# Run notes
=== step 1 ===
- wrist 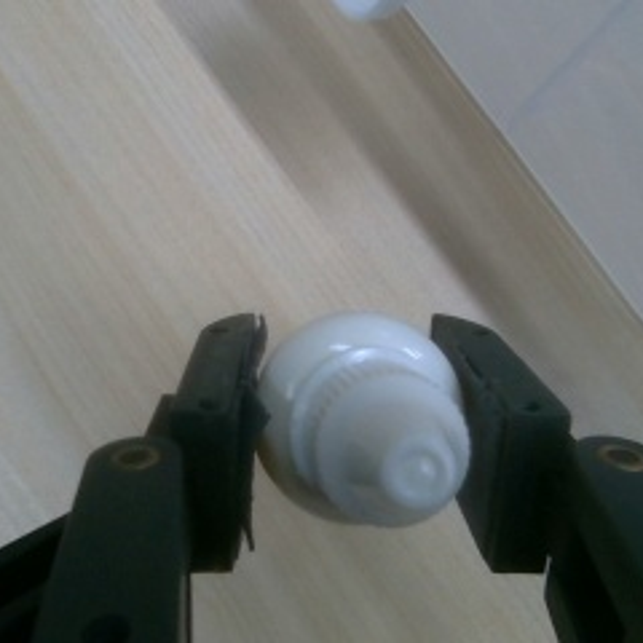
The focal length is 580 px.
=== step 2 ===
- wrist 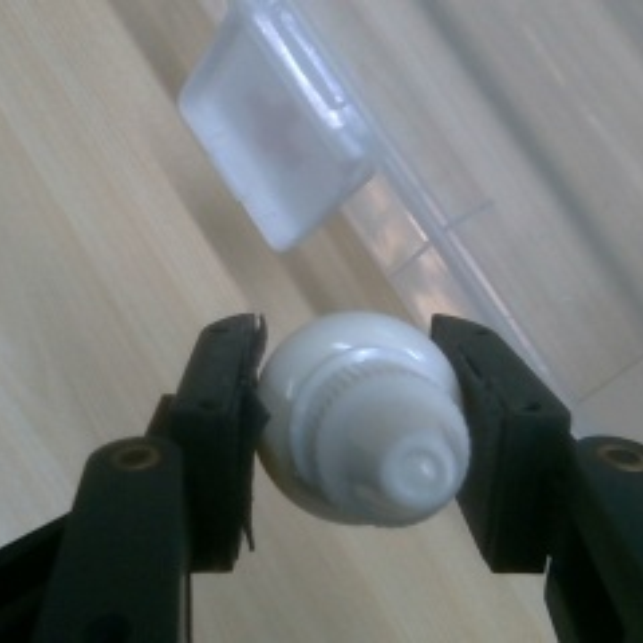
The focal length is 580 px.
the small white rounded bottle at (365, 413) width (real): 2.7 centimetres.
